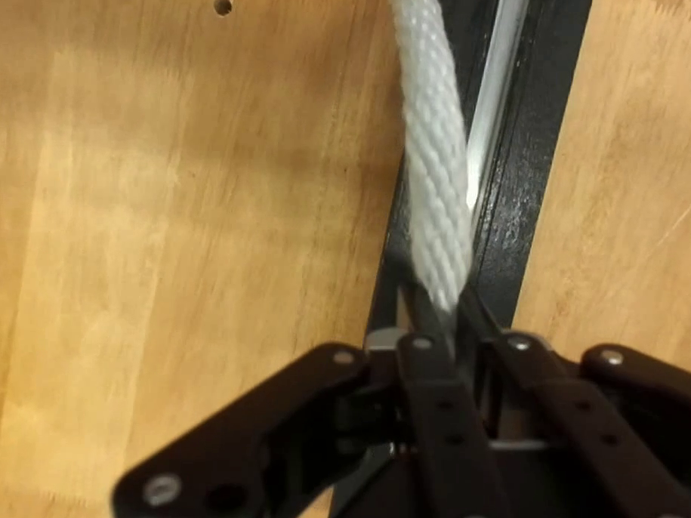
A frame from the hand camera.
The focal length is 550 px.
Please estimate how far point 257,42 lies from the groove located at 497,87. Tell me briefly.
approx 13.2 cm
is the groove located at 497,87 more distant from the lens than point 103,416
nope
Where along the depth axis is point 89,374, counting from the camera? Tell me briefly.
32.9 cm.
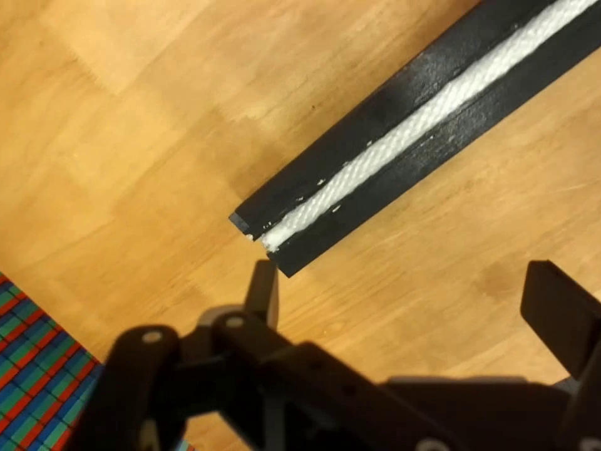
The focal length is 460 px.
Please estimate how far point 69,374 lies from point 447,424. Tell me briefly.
approx 46.0 cm
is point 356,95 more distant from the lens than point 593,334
yep
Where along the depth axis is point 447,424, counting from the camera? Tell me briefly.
8.2 cm.
